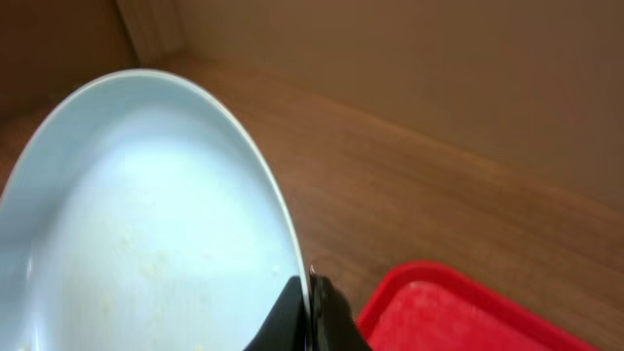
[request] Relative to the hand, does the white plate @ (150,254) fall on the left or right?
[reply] left
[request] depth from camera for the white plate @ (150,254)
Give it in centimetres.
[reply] 12 cm
